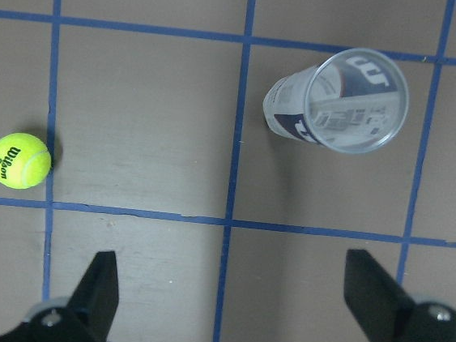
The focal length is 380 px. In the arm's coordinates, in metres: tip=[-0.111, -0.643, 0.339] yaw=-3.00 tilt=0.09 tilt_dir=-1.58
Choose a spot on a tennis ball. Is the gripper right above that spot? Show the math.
Tennis ball: at (19, 156)
Going straight down, the gripper lands at: (215, 165)
Error right in the image ~ -0.221 m
Error up in the image ~ 0.021 m
Image right, in the arm's axes = (cos(yaw), sin(yaw)) = (cos(-3.00), sin(-3.00)) = (-0.990, -0.141)
Image up, in the arm's axes = (-sin(yaw), cos(yaw)) = (0.141, -0.990)
Move = error right * image right + error up * image up = -0.221 * (-0.990, -0.141) + 0.021 * (0.141, -0.990) = (0.222, 0.010) m
Goal = tip + move = (-0.111, -0.643) + (0.222, 0.010) = (0.111, -0.633) m
Length of the move = sqrt(0.222**2 + 0.010**2) = 0.222 m
Lined up (within 0.02 m)? 0.222 >= 0.02, so no
